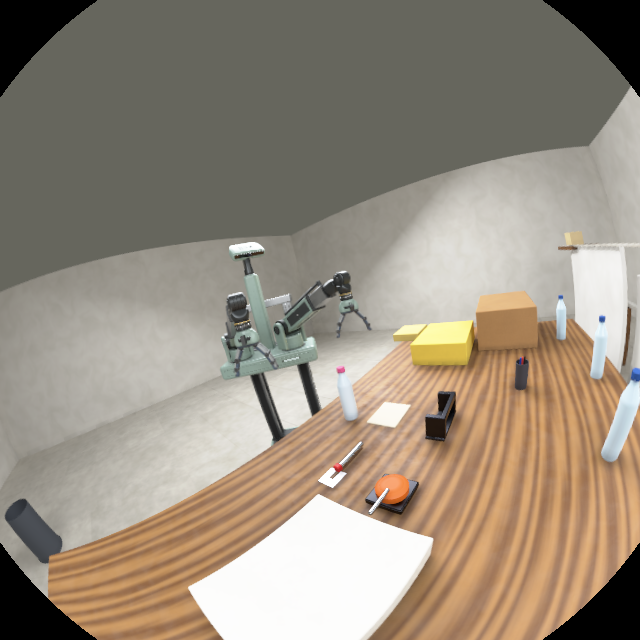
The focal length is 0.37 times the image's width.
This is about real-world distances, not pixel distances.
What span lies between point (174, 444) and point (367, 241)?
5.198 metres

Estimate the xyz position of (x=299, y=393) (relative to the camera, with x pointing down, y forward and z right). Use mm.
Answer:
(998, 3076, -278)

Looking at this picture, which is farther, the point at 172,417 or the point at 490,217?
the point at 490,217

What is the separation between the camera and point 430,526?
13.66 inches

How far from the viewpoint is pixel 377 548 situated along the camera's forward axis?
11.01 inches

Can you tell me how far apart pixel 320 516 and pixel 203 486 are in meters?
1.746

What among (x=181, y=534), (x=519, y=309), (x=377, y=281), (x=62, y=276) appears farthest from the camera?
(x=377, y=281)

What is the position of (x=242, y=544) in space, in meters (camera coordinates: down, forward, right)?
(0.579, 0.384, -0.200)

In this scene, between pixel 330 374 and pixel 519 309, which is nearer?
pixel 519 309

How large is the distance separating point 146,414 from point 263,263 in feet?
14.564

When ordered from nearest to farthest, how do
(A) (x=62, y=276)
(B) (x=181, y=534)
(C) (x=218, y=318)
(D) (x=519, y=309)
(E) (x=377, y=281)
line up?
(B) (x=181, y=534) < (D) (x=519, y=309) < (A) (x=62, y=276) < (C) (x=218, y=318) < (E) (x=377, y=281)

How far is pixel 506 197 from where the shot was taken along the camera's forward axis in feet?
9.342

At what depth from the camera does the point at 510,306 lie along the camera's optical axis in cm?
102.3

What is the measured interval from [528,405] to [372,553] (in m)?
0.746

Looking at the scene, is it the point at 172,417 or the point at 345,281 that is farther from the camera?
the point at 172,417

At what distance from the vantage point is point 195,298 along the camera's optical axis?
4.481 meters

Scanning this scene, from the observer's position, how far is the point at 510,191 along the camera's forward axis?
9.032 feet

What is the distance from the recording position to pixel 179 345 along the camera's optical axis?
4.153 meters

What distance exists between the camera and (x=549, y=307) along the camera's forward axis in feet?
9.206

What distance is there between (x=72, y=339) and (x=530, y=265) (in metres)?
8.294

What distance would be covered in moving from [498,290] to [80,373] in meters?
7.827

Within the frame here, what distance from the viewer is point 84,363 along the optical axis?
265.3 cm

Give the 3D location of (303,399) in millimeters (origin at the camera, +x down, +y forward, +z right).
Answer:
(1011, 2868, -210)
